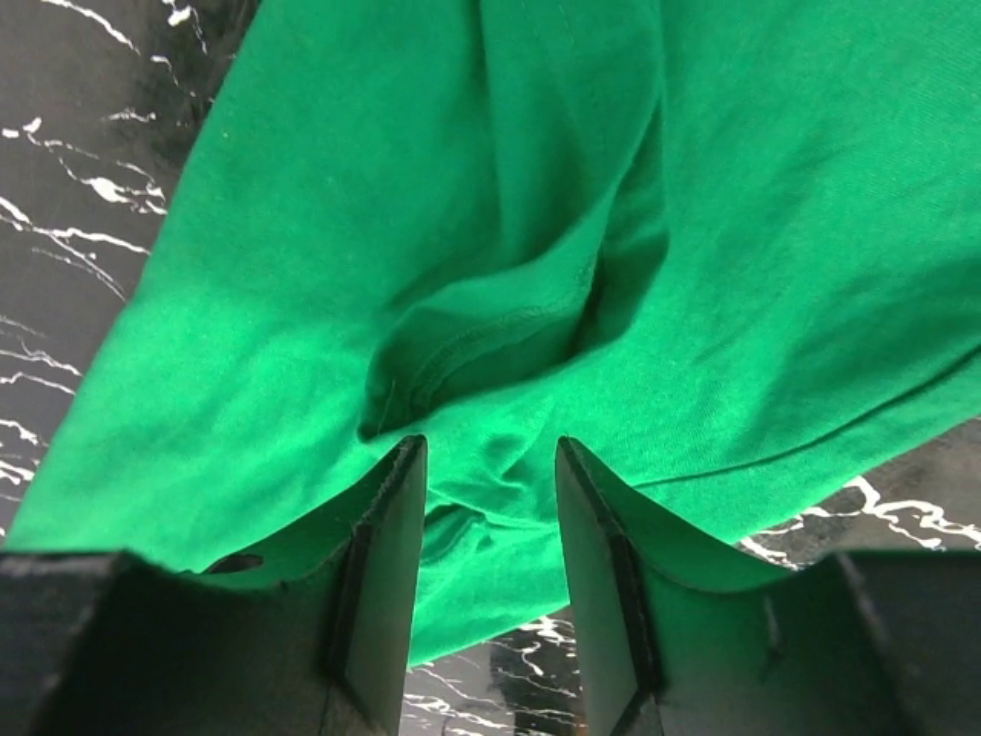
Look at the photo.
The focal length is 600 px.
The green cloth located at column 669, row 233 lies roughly 0.066 m from the fingertips.
